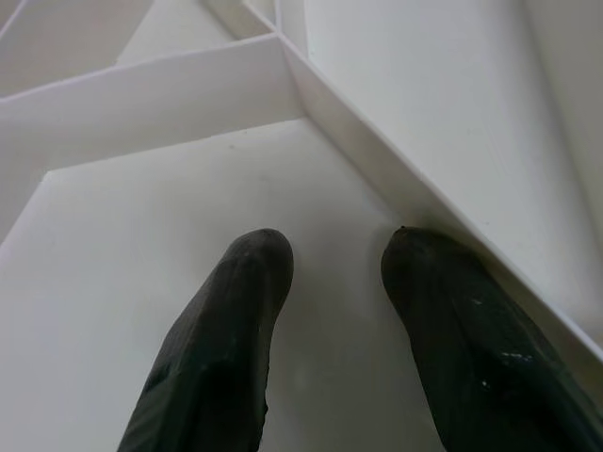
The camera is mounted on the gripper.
- camera to the surface at (259,417) longer than camera to the surface at (66,169)? Yes or no?
- No
- Work out how far the surface at (562,131) is from the camera's viewpoint.
- 10.6 centimeters
- Can you tell if the surface at (351,316) is closer to the camera than the surface at (93,252)? Yes or no?
- Yes
- How far apart are the surface at (562,131) and the surface at (125,216) in real space, point to point?
- 13.8 centimeters
- Work out how far the surface at (125,216) is from the camera's viewpoint.
- 13.2 centimeters
